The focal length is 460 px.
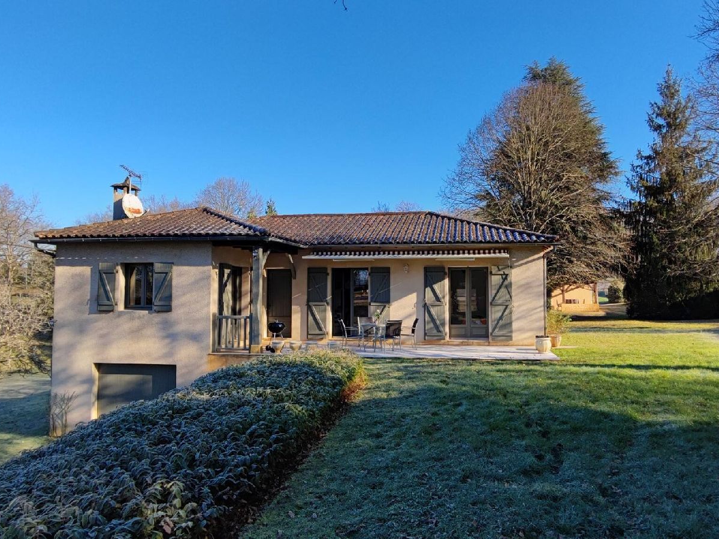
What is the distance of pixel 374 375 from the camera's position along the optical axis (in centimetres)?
1117

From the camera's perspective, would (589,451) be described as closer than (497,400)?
Yes

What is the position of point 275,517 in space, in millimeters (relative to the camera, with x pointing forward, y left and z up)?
(4825, 895, -2630)

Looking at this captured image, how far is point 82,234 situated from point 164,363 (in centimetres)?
482

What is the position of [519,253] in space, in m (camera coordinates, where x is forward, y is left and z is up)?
(16.26, -5.67, 0.56)

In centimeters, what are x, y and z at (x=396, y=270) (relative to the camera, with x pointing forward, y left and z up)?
(1673, -137, -6)

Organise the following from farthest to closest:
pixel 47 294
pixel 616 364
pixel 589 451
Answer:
pixel 47 294 > pixel 616 364 > pixel 589 451

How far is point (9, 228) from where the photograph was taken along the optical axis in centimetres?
3259

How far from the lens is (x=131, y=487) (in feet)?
12.7

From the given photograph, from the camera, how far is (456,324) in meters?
16.9

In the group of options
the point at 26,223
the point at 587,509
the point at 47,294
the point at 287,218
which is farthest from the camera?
the point at 26,223

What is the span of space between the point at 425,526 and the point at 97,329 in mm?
13473

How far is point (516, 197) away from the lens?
2751 centimetres

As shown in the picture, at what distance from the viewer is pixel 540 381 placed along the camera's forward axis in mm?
9748

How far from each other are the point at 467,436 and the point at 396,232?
11564 millimetres

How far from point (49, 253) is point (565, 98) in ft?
94.5

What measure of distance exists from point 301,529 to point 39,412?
18642mm

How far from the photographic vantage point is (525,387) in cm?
938

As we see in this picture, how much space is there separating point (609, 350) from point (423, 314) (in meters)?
6.10

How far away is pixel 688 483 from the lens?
526cm

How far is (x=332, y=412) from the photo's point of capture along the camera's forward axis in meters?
8.14

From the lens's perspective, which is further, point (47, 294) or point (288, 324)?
point (47, 294)
